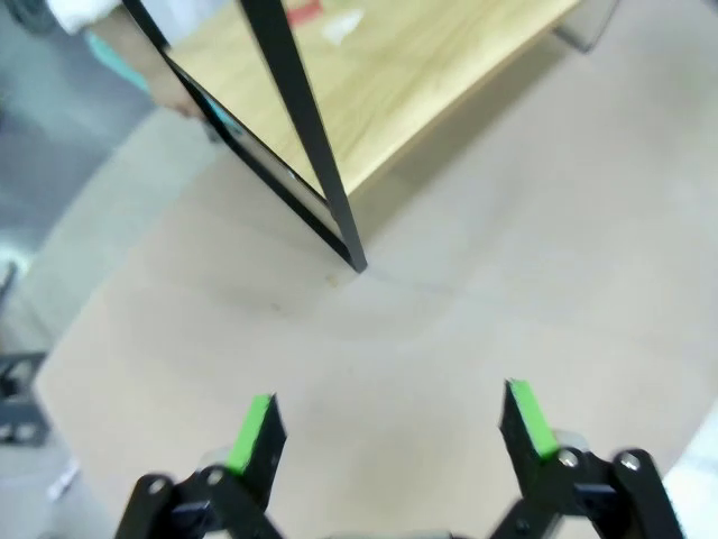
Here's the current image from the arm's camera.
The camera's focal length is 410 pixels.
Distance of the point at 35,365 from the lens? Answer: 128cm or so.
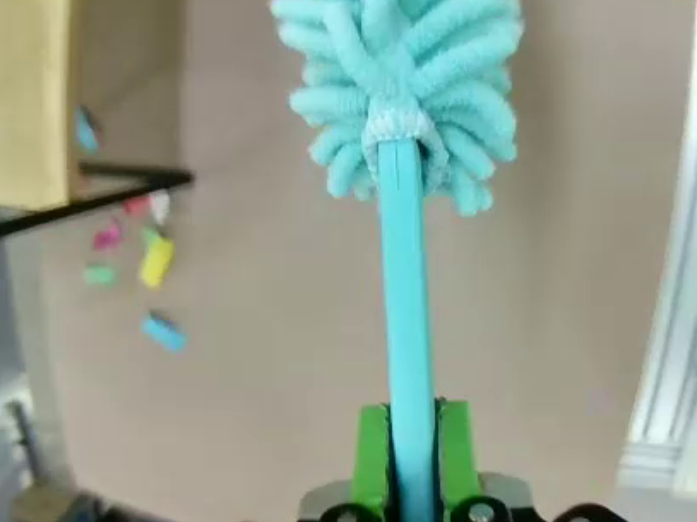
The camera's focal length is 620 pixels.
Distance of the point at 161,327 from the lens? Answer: 58cm or so.
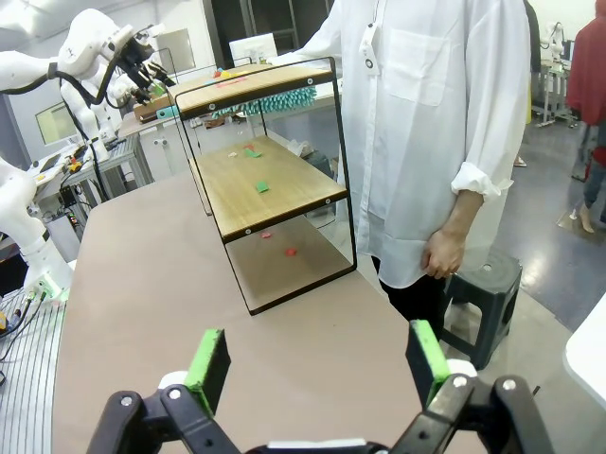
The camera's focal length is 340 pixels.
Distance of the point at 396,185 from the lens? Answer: 67cm or so.
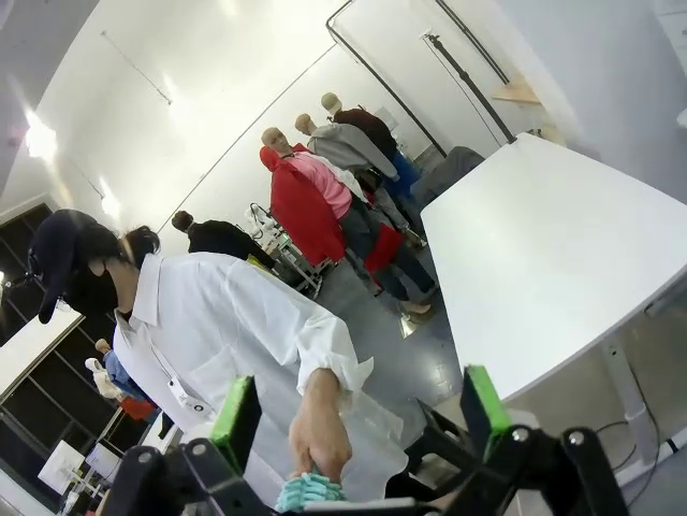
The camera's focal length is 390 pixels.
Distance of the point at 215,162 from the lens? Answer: 424cm or so.
